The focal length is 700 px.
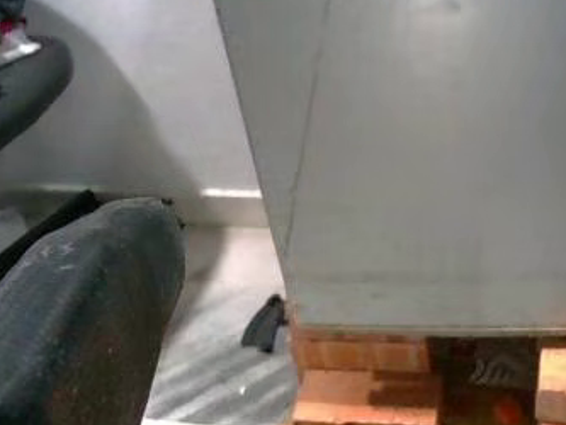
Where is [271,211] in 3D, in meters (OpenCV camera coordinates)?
(-0.013, -0.001, 0.800)

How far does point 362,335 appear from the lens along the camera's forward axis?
3.162 ft

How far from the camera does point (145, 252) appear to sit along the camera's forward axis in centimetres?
8.9

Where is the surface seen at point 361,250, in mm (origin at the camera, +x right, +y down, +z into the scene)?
(91, 44, 801)

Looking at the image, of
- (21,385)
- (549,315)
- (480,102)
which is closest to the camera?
(21,385)

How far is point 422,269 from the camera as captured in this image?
2.613 feet

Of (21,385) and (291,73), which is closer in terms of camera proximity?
(21,385)

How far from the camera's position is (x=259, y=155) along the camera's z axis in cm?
75.8

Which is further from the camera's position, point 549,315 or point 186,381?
point 186,381

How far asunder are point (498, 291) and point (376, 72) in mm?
309

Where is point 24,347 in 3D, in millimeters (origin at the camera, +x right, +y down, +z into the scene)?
(-23, 12, 65)

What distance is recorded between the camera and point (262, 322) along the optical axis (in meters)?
1.213

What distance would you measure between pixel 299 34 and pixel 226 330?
69.1cm

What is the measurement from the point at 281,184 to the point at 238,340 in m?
0.500

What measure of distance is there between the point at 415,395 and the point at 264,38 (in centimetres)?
54.7

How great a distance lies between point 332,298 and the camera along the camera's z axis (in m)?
0.849

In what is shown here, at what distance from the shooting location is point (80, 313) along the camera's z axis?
7.0 centimetres

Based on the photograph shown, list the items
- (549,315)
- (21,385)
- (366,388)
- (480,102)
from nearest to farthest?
(21,385) < (480,102) < (549,315) < (366,388)

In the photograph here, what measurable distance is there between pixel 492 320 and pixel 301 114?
343mm

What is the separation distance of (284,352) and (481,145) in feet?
1.952

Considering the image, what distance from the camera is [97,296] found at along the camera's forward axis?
74mm

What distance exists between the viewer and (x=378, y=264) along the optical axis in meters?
0.807

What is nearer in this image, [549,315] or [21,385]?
[21,385]
